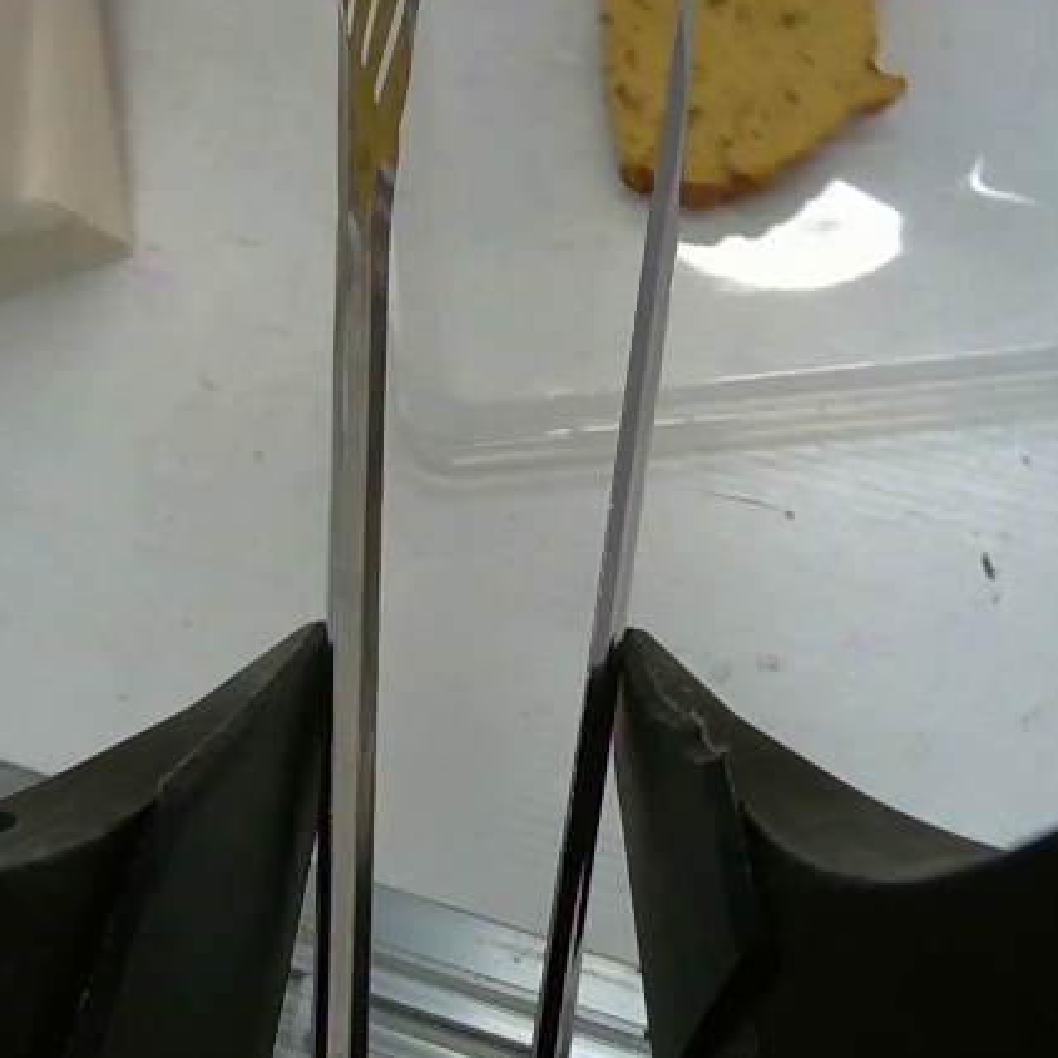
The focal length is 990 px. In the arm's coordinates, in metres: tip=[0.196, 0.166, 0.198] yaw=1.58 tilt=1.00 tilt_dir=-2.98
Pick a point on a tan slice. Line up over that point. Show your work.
Tan slice: pixel (783, 18)
Going straight down, the gripper lands at: (620, 646)
Error right in the picture ≈ 0.055 m
Error up in the picture ≈ 0.192 m
Picture right, in the arm's axes = (cos(yaw), sin(yaw)) = (cos(1.58), sin(1.58)) = (-0.009, 1.000)
Picture up, in the arm's axes = (-sin(yaw), cos(yaw)) = (-1.000, -0.009)
Move = error right * picture right + error up * picture up = 0.055 * (-0.009, 1.000) + 0.192 * (-1.000, -0.009) = (-0.192, 0.053) m
Target = tip + move = (0.196, 0.166) + (-0.192, 0.053) = (0.004, 0.219) m
Length of the move = sqrt((-0.192)^2 + 0.053^2) = 0.199 m
Already lined up (within 0.02 m)? 0.199 >= 0.02, so no
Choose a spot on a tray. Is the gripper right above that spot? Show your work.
Tray: pixel (974, 256)
Going straight down, the gripper lands at: (620, 646)
Error right in the picture ≈ 0.112 m
Error up in the picture ≈ 0.123 m
Picture right, in the arm's axes = (cos(yaw), sin(yaw)) = (cos(1.58), sin(1.58)) = (-0.009, 1.000)
Picture up, in the arm's axes = (-sin(yaw), cos(yaw)) = (-1.000, -0.009)
Move = error right * picture right + error up * picture up = 0.112 * (-0.009, 1.000) + 0.123 * (-1.000, -0.009) = (-0.124, 0.111) m
Target = tip + move = (0.196, 0.166) + (-0.124, 0.111) = (0.072, 0.277) m
Length of the move = sqrt((-0.124)^2 + 0.111^2) = 0.166 m
Lined up (within 0.02 m)? 0.166 >= 0.02, so no
